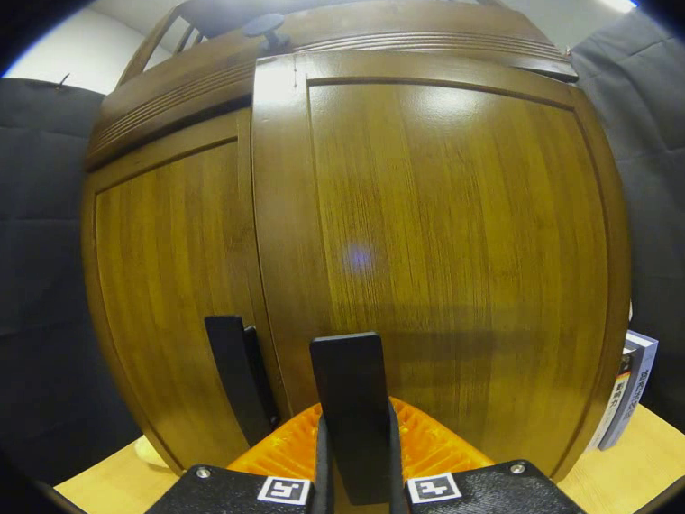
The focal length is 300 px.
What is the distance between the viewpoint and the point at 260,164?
0.138 metres

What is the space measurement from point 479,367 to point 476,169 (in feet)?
0.409

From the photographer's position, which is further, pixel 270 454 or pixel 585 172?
pixel 585 172

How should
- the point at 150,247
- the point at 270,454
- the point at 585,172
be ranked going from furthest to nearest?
the point at 150,247 → the point at 585,172 → the point at 270,454

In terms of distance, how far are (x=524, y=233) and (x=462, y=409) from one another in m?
0.123

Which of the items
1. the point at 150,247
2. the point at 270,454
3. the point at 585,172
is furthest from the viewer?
the point at 150,247

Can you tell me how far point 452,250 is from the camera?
14.0 centimetres

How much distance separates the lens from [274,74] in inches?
5.43

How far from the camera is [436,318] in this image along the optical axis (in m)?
0.141

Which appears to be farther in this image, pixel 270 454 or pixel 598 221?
pixel 598 221

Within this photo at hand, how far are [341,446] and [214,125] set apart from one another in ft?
0.733

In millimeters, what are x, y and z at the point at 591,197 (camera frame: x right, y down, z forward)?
(154, -46, 128)

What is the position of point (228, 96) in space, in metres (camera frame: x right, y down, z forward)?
(-0.077, -0.122, 0.155)

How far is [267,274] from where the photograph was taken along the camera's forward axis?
138 millimetres

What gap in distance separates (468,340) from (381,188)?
0.336 ft

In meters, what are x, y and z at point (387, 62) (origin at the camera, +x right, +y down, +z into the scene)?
(0.024, -0.133, 0.136)

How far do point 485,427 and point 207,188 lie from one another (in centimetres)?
25.2

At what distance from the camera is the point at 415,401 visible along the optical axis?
141 mm

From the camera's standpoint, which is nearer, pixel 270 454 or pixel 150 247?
pixel 270 454

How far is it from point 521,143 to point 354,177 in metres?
0.101

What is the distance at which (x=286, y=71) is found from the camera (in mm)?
138

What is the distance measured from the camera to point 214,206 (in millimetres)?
168

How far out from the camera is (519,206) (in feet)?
0.443
